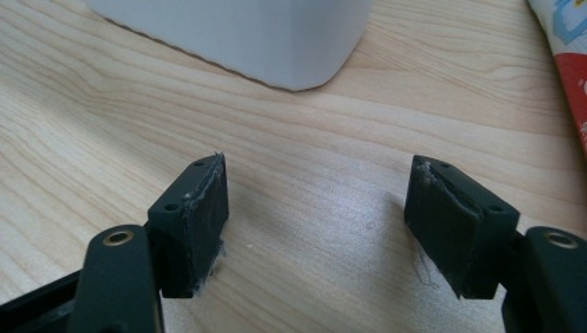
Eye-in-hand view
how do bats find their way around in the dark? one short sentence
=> most bats use echolocation, making calls and listening for the echoes.
From where this photo was taken, how far away is pixel (321, 128)? Use meters. Leave out the unit.
=> 0.124
The point at (564, 47) is how far from the camera? Use meters. Leave out the unit.
=> 0.124
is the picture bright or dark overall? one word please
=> bright
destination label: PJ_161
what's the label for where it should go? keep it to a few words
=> PJ_161
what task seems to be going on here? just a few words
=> maybe reaching to pick something up
The white container at (236, 35) is how far from the camera? Use meters. Leave out the unit.
=> 0.113
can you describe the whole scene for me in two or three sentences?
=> two black gripper fingers with scuffed edges reach in from the bottom over a light wood-grain surface. a smooth white or pale grey object is cut off at the top, and part of a red, white and blue packet shows at the right edge. there's nothing between the fingers.
